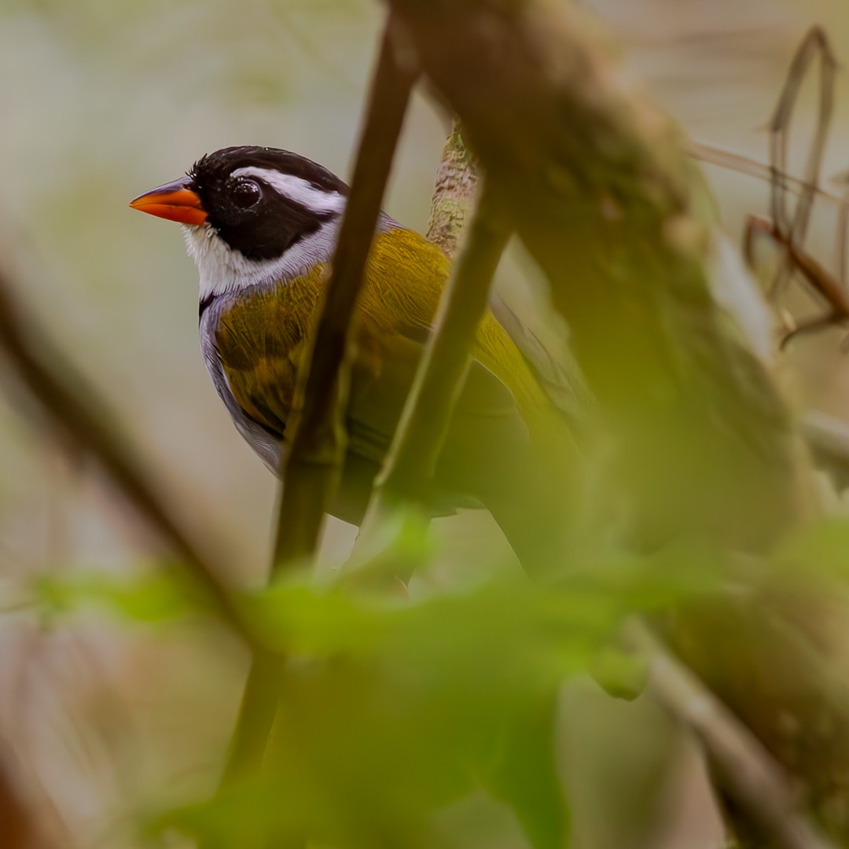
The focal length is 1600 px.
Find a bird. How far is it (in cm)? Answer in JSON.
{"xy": [395, 316], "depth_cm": 28.8}
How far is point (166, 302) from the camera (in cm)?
42.4
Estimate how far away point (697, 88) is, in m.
0.338
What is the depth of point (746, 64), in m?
0.348
